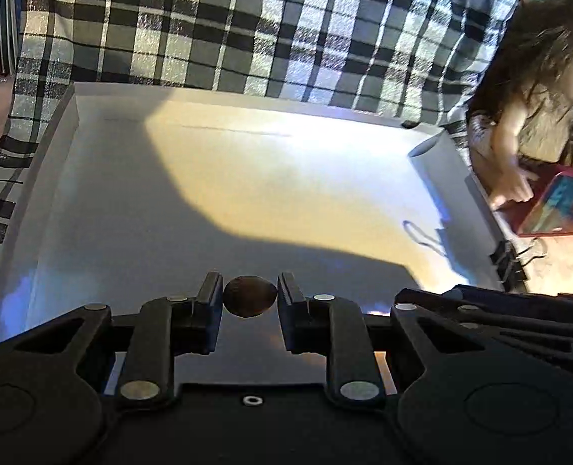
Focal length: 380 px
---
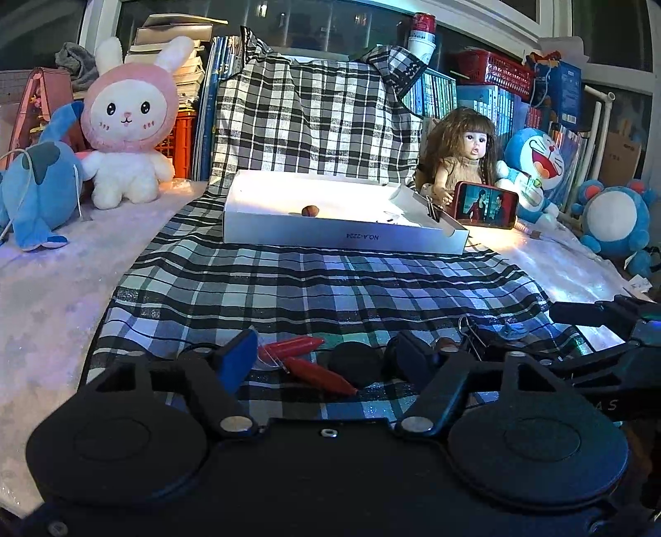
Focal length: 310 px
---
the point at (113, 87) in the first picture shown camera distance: 21.4 cm
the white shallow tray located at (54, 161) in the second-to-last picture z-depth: 18.2 cm
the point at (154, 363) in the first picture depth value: 6.9 cm
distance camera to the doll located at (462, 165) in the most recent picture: 56.3 cm
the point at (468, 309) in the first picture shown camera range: 13.5 cm
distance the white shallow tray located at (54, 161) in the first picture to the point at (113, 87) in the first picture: 6.7 cm
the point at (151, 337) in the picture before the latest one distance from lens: 7.8 cm
